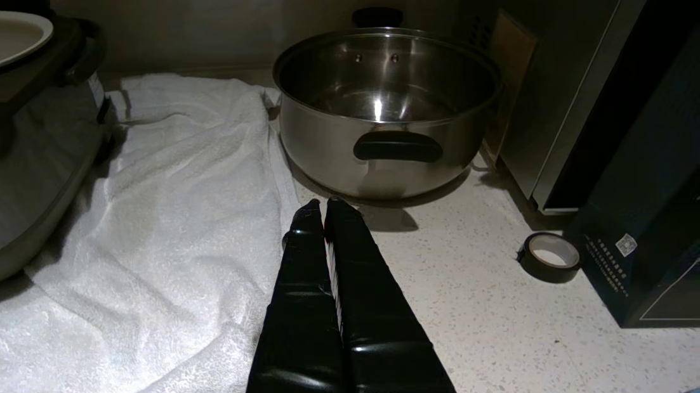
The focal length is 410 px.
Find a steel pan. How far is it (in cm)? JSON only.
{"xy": [386, 104], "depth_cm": 55.7}
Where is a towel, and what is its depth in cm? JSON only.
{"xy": [167, 210], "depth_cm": 46.0}
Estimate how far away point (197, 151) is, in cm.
53.7
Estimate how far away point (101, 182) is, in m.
0.483
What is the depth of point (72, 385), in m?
0.316
